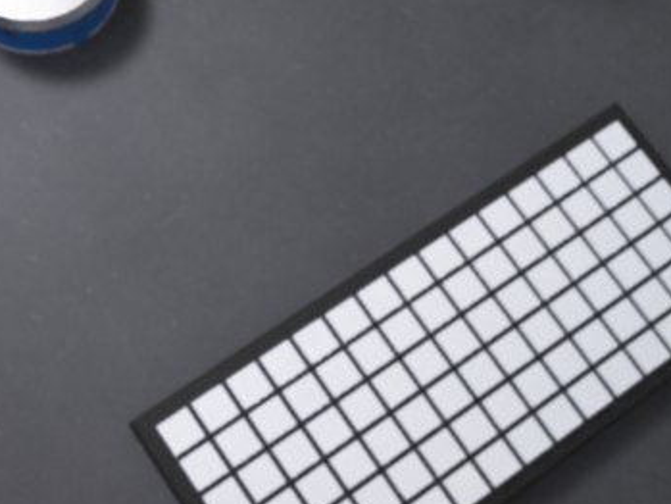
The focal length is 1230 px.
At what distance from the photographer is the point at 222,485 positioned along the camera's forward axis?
1.850 feet

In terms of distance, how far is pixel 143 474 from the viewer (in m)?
0.578

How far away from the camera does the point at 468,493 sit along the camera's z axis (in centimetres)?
57.6

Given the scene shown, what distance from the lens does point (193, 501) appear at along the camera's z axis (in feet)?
1.848

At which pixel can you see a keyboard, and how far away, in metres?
(447,378), 0.591 metres

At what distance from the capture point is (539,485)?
598mm

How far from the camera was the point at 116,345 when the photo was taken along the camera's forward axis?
593 mm
